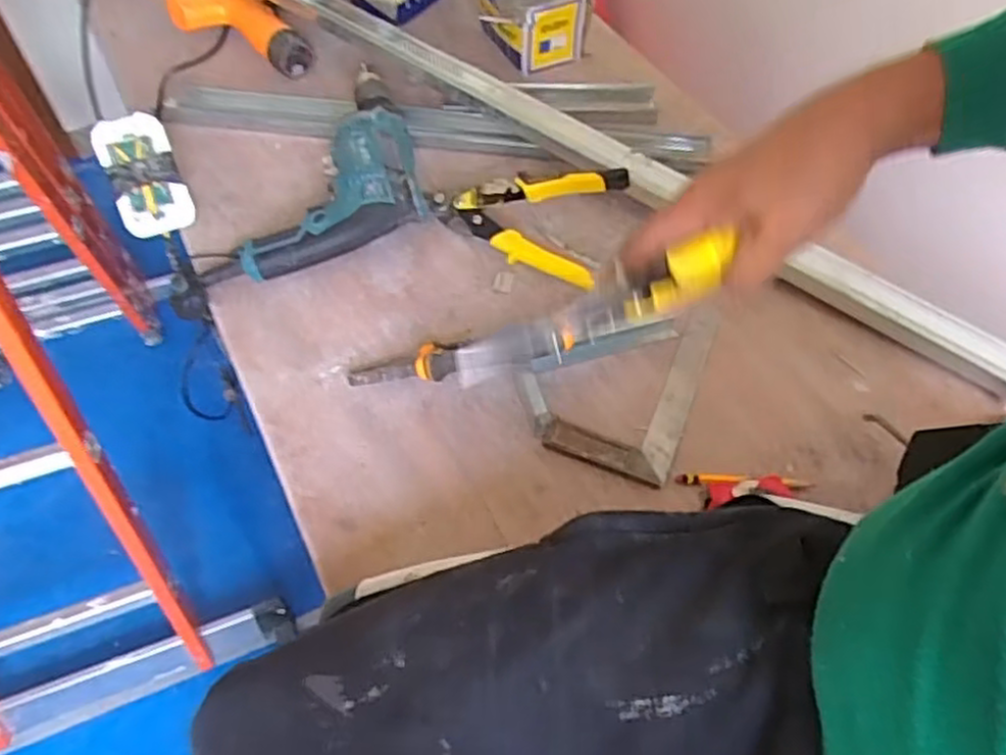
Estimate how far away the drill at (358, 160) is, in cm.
77.7
